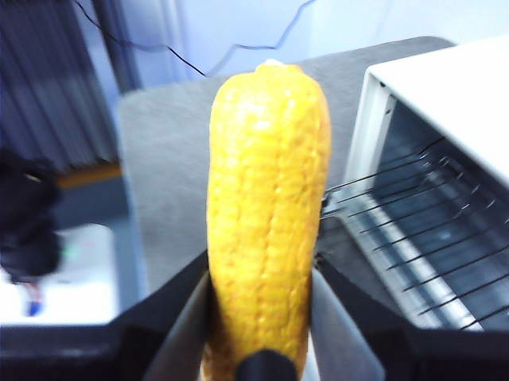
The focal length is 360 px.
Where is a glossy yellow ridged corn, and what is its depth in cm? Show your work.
Position in the image: (266, 206)
Edge pixels: (206, 219), (318, 224)
Span in pixels = √((318 - 206)² + (224 - 219)²) = 112 px
Real span ≈ 3.3 cm
Depth = focal length · real span / span in pixels = 360 · 3.3 / 112 = 10.6 cm
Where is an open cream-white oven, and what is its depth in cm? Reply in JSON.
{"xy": [445, 159], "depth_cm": 45.5}
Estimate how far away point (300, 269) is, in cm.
10.4
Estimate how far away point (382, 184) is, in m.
0.441
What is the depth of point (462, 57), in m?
0.362
